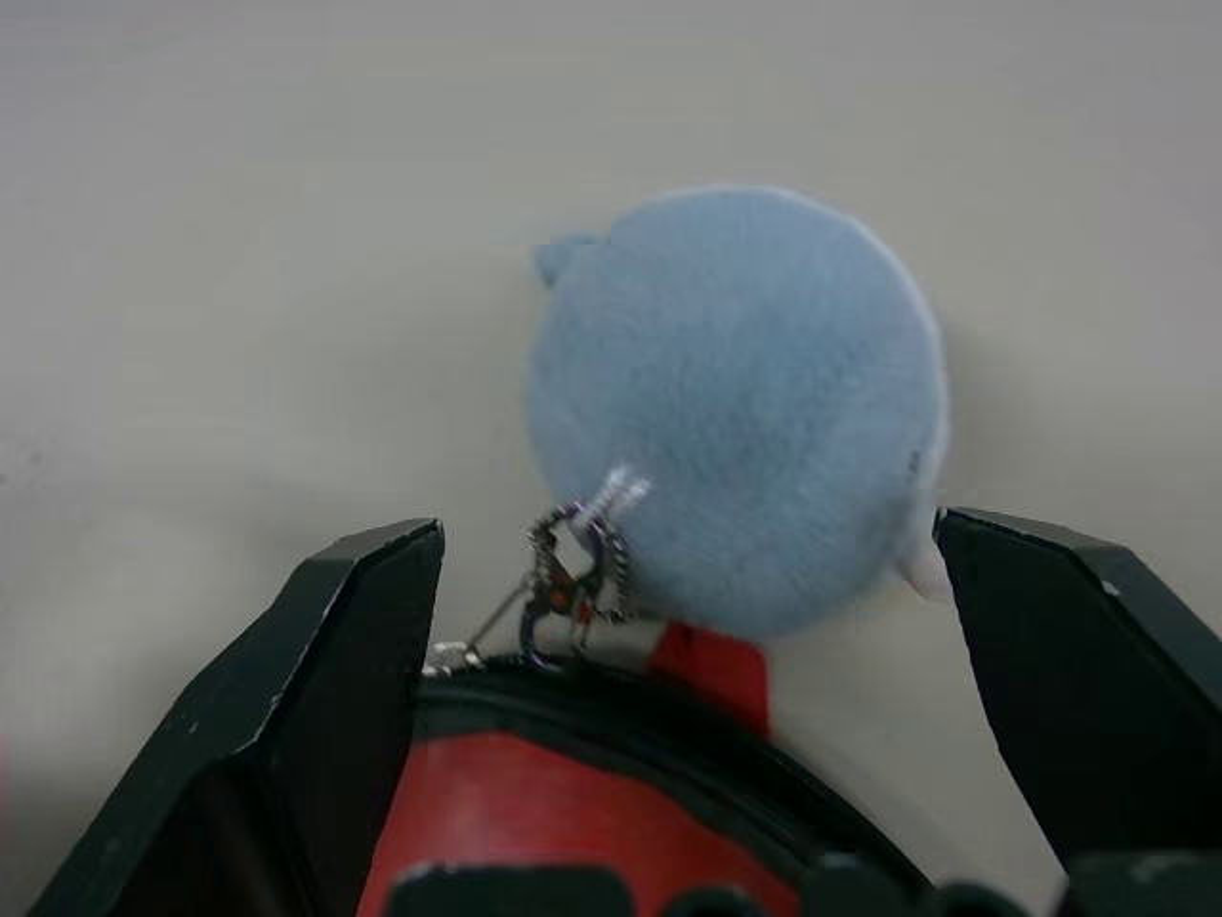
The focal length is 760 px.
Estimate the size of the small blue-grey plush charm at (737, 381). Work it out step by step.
Physical size: about 7.8 cm
Opposite edges: (737, 188), (737, 635)
Size in pixels = 635 - 188 = 447 px
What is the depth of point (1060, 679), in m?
0.076
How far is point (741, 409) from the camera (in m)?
0.118
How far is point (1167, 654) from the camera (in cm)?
6.3
